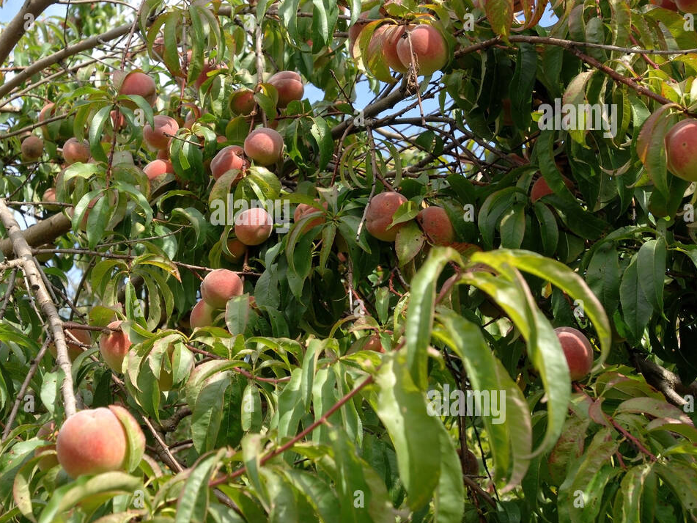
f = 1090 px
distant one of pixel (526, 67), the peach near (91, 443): pixel (526, 67)
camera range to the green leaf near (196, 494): 0.83 m
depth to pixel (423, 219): 1.39 m
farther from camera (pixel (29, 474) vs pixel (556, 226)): pixel (556, 226)
